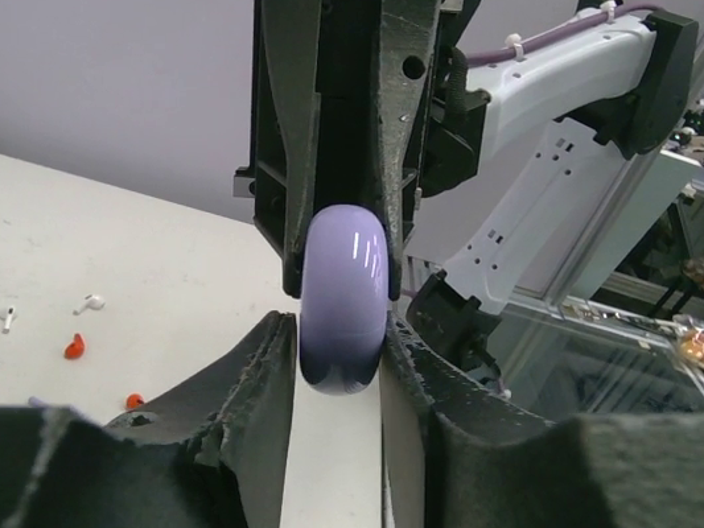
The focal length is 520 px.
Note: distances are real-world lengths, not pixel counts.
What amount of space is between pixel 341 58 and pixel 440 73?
0.407ft

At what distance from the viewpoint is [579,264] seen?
2.812 feet

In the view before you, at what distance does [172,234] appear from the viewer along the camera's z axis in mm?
720

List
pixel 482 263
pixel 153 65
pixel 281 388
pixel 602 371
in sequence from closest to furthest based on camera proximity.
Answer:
1. pixel 281 388
2. pixel 482 263
3. pixel 153 65
4. pixel 602 371

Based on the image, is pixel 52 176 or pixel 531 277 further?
pixel 531 277

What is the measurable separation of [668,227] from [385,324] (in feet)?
9.451

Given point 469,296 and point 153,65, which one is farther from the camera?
point 153,65

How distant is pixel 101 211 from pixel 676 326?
3.158ft

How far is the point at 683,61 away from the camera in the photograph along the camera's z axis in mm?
410

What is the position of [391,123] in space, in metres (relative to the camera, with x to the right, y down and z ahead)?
(0.012, -0.044, 0.162)

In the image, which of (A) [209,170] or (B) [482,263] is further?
(A) [209,170]

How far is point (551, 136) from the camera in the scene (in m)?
0.479

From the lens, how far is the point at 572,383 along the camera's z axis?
881 millimetres

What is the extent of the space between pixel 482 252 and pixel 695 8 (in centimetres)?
47.3

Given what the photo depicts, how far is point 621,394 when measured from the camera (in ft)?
2.841

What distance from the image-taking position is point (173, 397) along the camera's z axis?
0.084 m

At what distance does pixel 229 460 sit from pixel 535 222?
18.60 inches

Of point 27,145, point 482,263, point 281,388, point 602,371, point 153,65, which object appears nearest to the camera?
point 281,388

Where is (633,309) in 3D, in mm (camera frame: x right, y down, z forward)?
(1226, 199, 2285)

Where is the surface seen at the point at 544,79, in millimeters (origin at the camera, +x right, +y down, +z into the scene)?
(136, -130, 367)

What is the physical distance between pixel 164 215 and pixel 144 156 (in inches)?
4.67

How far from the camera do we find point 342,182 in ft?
0.683

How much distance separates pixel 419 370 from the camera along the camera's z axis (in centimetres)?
9.8
